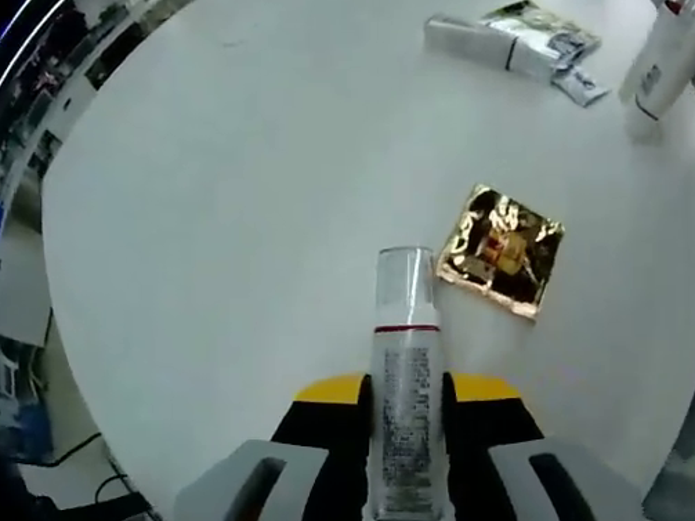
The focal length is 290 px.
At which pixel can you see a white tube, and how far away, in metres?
(473, 43), 0.182 metres

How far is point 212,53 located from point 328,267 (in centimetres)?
36.4

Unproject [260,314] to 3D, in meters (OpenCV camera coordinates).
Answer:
(-0.054, 0.033, 0.172)

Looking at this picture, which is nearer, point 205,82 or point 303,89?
point 303,89

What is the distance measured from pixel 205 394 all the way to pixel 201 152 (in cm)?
19.6

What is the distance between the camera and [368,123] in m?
0.195

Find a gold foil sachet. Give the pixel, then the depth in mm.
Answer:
(499,250), 148 mm

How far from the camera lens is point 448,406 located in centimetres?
9.1

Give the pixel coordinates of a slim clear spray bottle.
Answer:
[406, 391]

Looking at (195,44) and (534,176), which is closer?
(534,176)

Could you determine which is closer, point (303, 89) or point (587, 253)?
point (587, 253)

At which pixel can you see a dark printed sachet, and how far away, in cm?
(545, 36), 19.0 cm

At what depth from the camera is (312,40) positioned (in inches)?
9.81

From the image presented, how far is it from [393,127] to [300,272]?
0.385 ft

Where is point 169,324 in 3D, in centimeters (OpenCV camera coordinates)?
(-13.6, 4.7, 18.7)

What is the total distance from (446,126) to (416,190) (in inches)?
2.28

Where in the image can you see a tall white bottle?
(663,43)

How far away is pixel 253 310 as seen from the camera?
17.4cm

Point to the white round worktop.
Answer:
(246,156)

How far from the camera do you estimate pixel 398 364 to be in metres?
0.108

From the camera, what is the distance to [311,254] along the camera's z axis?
6.90 inches

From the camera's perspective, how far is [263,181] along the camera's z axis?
0.200 m

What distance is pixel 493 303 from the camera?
0.143m
